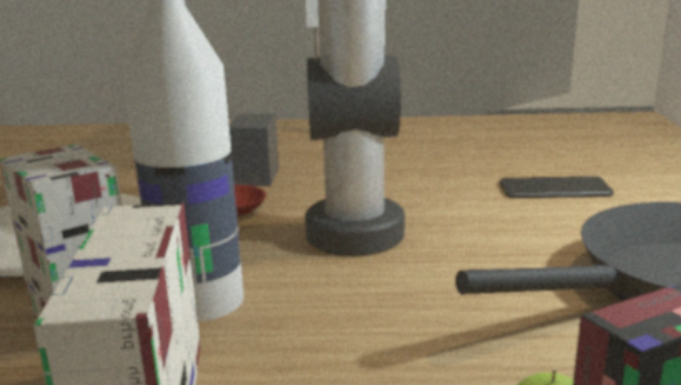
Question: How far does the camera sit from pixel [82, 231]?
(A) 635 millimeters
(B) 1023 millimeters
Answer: A

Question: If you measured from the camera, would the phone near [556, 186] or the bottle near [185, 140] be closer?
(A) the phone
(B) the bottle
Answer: B

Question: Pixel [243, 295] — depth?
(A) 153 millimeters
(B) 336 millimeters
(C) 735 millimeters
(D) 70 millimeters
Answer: C

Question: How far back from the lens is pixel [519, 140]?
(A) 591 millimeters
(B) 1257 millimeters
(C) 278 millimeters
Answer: B

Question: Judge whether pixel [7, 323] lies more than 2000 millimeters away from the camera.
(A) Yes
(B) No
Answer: B

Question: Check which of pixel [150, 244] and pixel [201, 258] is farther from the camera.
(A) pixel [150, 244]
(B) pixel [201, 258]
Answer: B

